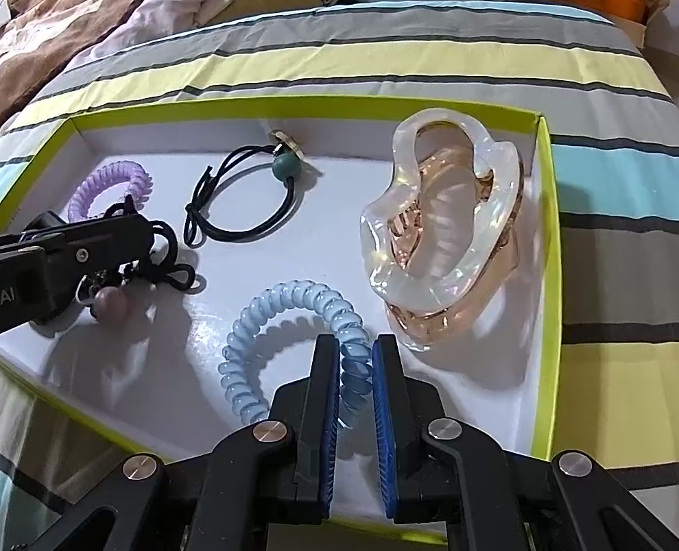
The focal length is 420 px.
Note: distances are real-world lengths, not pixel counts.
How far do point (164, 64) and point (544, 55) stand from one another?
294 millimetres

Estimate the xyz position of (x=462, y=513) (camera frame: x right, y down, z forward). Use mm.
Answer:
(19, 38, 57)

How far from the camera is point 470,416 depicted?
123 mm

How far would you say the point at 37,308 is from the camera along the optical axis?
90 mm

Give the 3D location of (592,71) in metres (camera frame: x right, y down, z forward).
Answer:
(0.156, -0.123, 0.203)

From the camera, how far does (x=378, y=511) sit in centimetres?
11.1

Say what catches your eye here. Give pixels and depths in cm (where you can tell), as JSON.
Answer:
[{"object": "purple spiral hair tie", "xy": [104, 181]}, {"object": "teal bead", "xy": [286, 166], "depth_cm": 18.1}, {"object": "light blue spiral hair tie", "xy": [287, 332]}]

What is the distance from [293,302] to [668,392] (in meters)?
0.138

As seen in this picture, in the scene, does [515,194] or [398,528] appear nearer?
[398,528]

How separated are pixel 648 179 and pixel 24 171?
13.48 inches

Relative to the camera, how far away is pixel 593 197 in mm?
157

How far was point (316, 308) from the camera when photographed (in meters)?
0.143

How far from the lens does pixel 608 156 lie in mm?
167

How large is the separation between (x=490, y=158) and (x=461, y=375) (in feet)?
0.234

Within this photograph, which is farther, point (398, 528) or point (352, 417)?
point (352, 417)

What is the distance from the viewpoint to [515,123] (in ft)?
0.489

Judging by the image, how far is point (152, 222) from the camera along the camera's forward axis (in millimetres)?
173

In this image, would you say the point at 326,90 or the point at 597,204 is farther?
the point at 326,90
